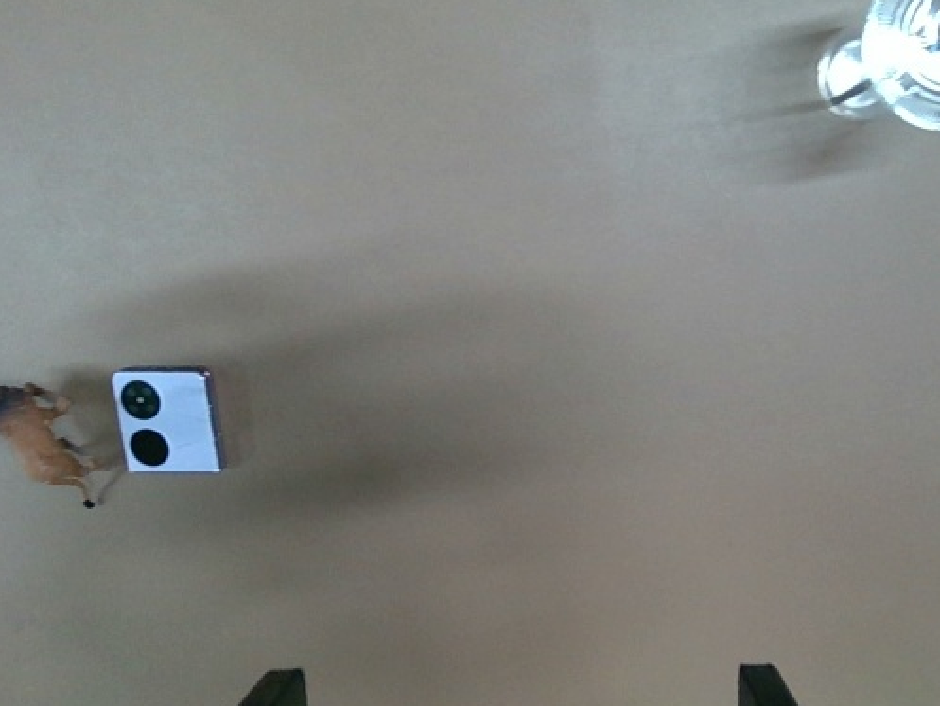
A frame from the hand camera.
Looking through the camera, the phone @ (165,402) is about 57.1 cm away.
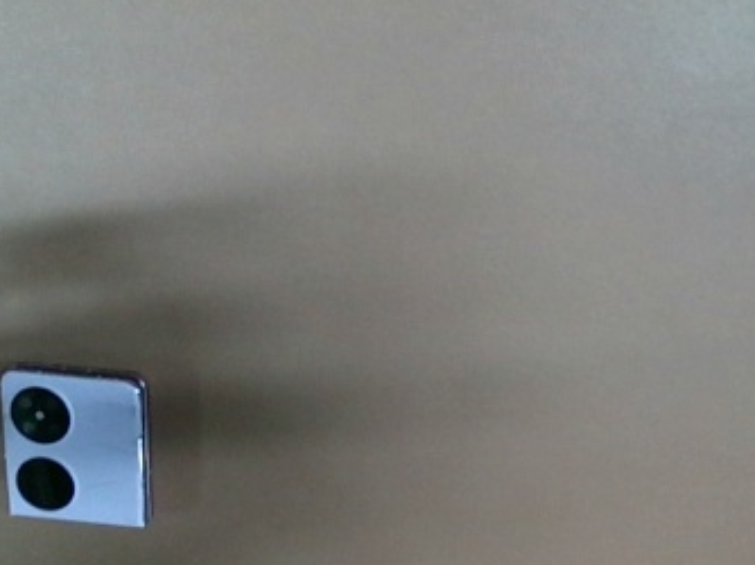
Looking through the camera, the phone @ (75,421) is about 45.6 cm away.
